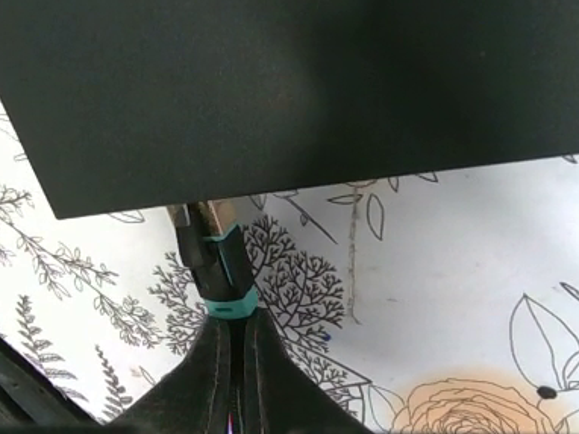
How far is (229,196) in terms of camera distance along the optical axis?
4.49 inches

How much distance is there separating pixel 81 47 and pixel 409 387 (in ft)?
0.353

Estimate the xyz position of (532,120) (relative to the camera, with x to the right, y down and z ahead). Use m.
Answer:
(0.035, -0.014, 0.090)

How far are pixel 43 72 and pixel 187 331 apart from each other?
83mm

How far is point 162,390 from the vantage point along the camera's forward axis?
9.0cm

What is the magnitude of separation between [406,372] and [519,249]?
0.141ft

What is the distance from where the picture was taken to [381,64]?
0.093 m

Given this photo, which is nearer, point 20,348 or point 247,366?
point 247,366

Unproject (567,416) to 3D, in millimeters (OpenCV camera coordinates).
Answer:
(63, 45, 137)

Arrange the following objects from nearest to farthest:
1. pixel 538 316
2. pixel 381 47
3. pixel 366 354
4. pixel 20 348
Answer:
pixel 381 47 → pixel 538 316 → pixel 366 354 → pixel 20 348

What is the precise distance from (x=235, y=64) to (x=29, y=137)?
0.159 feet

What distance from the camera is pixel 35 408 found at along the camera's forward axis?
214 millimetres

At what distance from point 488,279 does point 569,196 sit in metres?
0.024

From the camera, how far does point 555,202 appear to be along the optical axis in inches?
4.57

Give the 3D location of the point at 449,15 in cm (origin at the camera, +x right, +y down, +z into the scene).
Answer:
(2.2, -2.8, 8.6)

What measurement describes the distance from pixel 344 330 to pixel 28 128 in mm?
86

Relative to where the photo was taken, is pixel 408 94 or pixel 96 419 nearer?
pixel 408 94

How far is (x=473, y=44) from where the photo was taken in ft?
0.286

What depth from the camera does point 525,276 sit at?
12.5cm

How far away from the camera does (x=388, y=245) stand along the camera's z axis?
0.132 metres

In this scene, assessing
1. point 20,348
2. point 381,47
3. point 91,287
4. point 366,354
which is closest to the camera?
point 381,47

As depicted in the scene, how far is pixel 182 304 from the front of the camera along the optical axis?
0.531 ft

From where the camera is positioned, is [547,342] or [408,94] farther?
[547,342]
